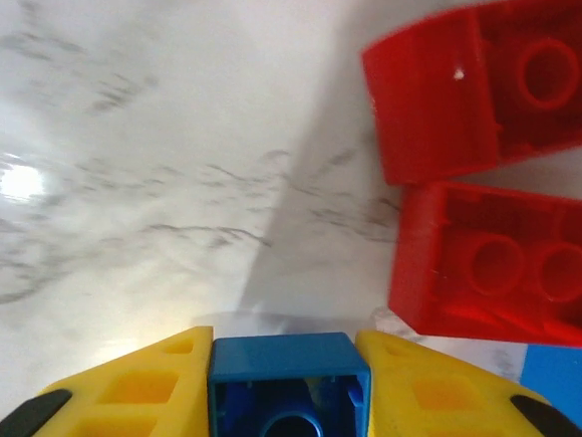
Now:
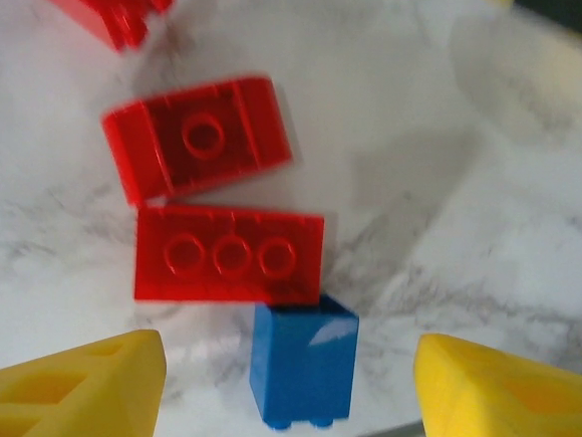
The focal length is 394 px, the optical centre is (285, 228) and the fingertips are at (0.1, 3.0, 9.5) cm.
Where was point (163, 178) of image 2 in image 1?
[481, 135]
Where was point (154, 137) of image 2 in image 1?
[480, 65]
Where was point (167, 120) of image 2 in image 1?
[493, 42]
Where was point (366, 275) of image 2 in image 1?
out of view
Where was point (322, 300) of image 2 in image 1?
out of view
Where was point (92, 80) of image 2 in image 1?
out of view
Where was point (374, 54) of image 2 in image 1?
out of view
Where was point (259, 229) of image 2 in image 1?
out of view
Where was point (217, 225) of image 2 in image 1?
[544, 221]
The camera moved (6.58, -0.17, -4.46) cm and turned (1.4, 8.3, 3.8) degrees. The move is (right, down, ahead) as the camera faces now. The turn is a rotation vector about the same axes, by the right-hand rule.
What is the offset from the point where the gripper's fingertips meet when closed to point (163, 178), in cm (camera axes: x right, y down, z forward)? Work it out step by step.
Same point in image 1: (481, 135)
Lens distortion: small
Without the rotation = (481, 135) rotated by (-1.4, -8.3, -3.8) degrees = (408, 140)
Disparity in x = 408 − 163 = 245 px
Pixels from centre = 408 − 285 = 123 px
Depth = (focal length × move right − pixels from centre × move ahead) / disparity = (394 × 6.58 − 123 × (-4.46)) / 245 = (2592.52 − (-548.58)) / 245 = 3141.1 / 245 = 12.8 cm
Right of the camera = (x − centre x) × depth / focal length = (163 − 285) × 12.8 / 394 = -4.0 cm
Down from the camera = (y − centre y) × depth / focal length = (178 − 228) × 12.8 / 394 = -1.6 cm
From the fingertips = (right, down, depth) − fingertips = (-4.0, -1.6, 12.8) − (0.1, 3.0, 9.5) = (-4.1, -4.6, 3.3) cm
Between the fingers? no
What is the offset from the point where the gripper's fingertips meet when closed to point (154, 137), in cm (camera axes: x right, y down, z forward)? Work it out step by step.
Same point in image 1: (480, 65)
Lens distortion: small
Without the rotation = (480, 65) rotated by (-1.4, -8.3, -3.8) degrees = (402, 75)
Disparity in x = 402 − 154 = 248 px
Pixels from centre = 402 − 285 = 117 px
Depth = (focal length × move right − pixels from centre × move ahead) / disparity = (394 × 6.58 − 117 × (-4.46)) / 248 = (2592.52 − (-521.82)) / 248 = 3114.34 / 248 = 12.6 cm
Right of the camera = (x − centre x) × depth / focal length = (154 − 285) × 12.6 / 394 = -4.2 cm
Down from the camera = (y − centre y) × depth / focal length = (137 − 228) × 12.6 / 394 = -2.9 cm
From the fingertips = (right, down, depth) − fingertips = (-4.2, -2.9, 12.6) − (0.1, 3.0, 9.5) = (-4.3, -5.9, 3.1) cm
Between the fingers? no
